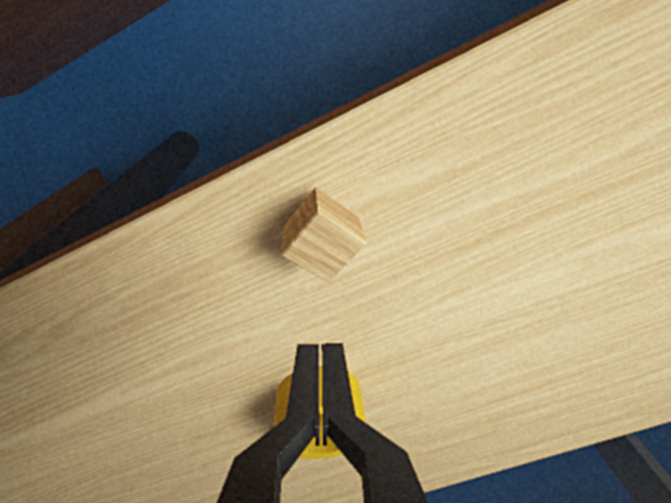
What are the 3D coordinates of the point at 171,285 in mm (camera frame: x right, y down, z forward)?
(-139, 28, 281)

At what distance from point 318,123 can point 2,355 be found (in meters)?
0.36

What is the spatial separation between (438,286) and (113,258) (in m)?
0.28

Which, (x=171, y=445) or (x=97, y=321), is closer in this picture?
(x=97, y=321)

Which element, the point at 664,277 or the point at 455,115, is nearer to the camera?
the point at 455,115

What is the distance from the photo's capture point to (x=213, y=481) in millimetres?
472

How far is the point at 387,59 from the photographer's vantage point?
951 millimetres

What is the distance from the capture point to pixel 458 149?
240 mm

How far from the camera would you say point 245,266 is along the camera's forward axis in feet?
0.91

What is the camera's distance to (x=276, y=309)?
0.31m

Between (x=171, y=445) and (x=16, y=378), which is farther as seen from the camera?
(x=171, y=445)

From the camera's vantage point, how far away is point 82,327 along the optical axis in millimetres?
297

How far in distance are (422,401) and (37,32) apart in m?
0.88

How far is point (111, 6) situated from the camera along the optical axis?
0.66 meters

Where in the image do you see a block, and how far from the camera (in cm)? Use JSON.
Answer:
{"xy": [323, 235], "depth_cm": 21.9}

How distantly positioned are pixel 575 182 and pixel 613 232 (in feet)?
0.24

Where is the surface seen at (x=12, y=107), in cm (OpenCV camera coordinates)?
(-90.7, -40.4, 92.7)

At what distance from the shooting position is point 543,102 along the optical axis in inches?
8.96
